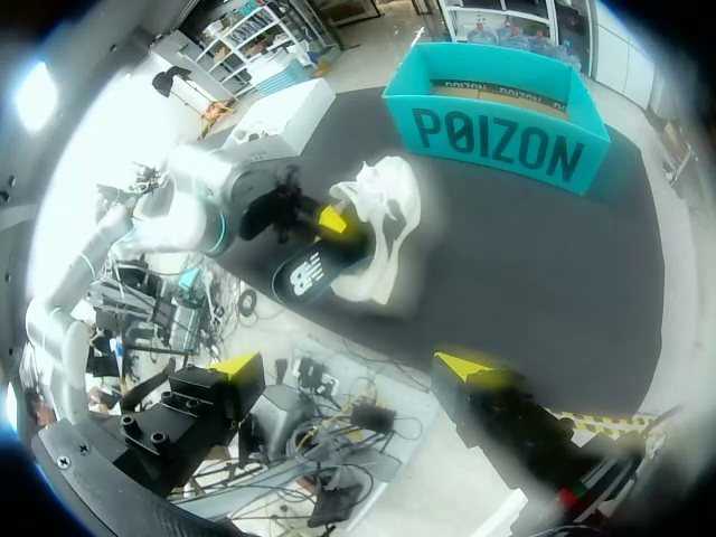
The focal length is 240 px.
Please compare point (479,405) and the shoe seen at (386,214) and say which is nearer to the camera. Return JSON.
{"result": "point (479,405)"}

Please compare point (386,172) and point (241,458) and say which is nearer to the camera. Return JSON.
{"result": "point (386,172)"}

How distant is the shoe seen at (386,214) from point (472,330) in cm? Return JSON.
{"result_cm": 22.7}

Please tell me the depth of point (369,210) as seen from the camera. [cm] Return JSON.
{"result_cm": 32.8}

Give the depth of point (518,227) relative to the camera. [cm] Return JSON.
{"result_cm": 32.6}

What's the camera's distance to point (293,205) in cm? Return JSON.
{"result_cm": 33.9}

